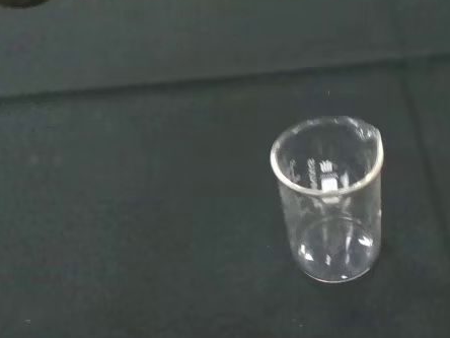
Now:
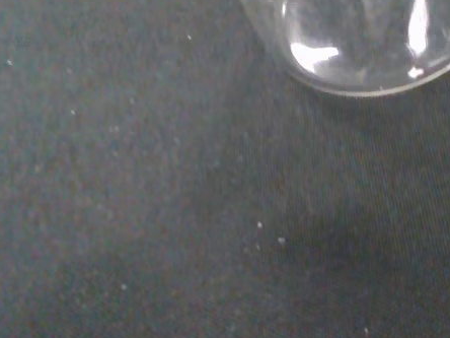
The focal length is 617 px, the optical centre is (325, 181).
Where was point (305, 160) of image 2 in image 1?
[305, 297]
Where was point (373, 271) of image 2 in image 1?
[325, 337]
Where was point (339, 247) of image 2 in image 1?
[314, 328]
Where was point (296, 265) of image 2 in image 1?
[299, 332]
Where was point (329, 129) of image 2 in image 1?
[314, 287]
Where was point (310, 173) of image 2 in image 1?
[306, 302]
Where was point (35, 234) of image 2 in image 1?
[199, 312]
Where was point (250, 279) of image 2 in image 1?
[283, 336]
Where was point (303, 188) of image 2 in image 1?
[303, 307]
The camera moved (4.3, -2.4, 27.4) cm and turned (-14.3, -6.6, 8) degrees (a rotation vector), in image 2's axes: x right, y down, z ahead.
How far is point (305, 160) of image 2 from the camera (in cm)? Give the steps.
In image 1: (305, 297)
Lens distortion: small
With the camera's turn undone = (305, 297) rotated by (14.3, 6.6, -8) degrees = (382, 139)
Disparity in x = 382 − 305 = 77 px
Pixels from centre = 382 − 325 = 57 px
Depth = (focal length × move right − pixels from centre × move ahead) / disparity = (617 × 4.3 − 57 × 27.4) / 77 = (2653.1 − 1561.8) / 77 = 1091.3 / 77 = 14.2 cm
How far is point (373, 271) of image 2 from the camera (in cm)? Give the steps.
In image 1: (325, 337)
Lens distortion: small
With the camera's turn undone = (325, 337) rotated by (14.3, 6.6, -8) degrees = (406, 174)
Disparity in y = 174 − 271 = -97 px
Pixels from centre = 174 − 181 = -7 px
Depth = (focal length × move down − pixels from centre × move ahead) / disparity = (617 × (-2.4) − (-7) × 27.4) / (-97) = (-1480.8 − (-191.8)) / (-97) = -1289 / (-97) = 13.3 cm
